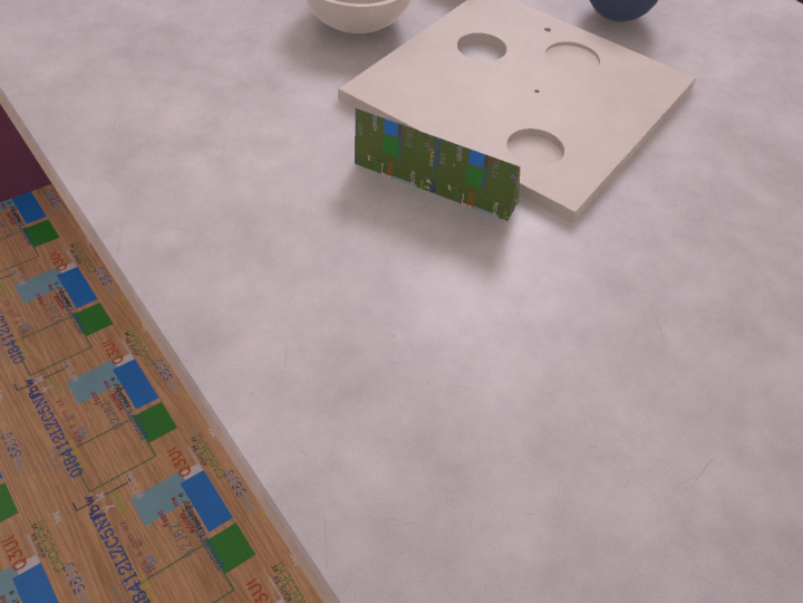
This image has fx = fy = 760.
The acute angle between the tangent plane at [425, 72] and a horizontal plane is 0 degrees.
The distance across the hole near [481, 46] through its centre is 0.041 m.
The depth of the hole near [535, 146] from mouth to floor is 0.006 m.
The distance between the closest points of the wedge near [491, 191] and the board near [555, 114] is 0.007 m.
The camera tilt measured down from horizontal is 50 degrees.
